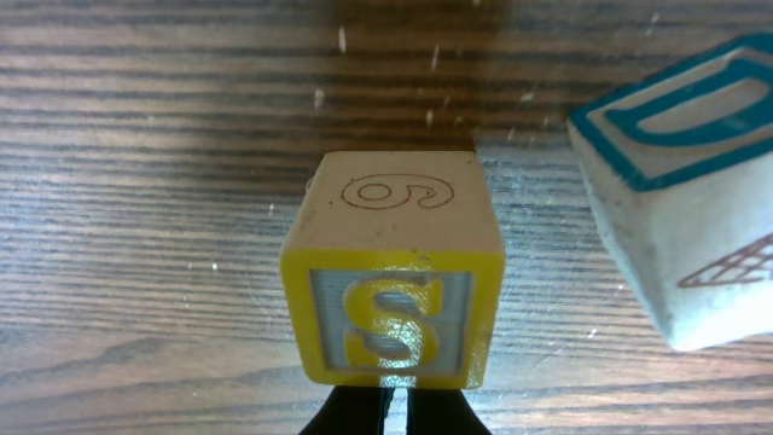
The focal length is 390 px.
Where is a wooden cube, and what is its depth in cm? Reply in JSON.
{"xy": [393, 254], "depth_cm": 5.5}
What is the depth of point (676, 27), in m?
0.060
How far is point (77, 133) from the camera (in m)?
0.078
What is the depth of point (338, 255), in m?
0.056
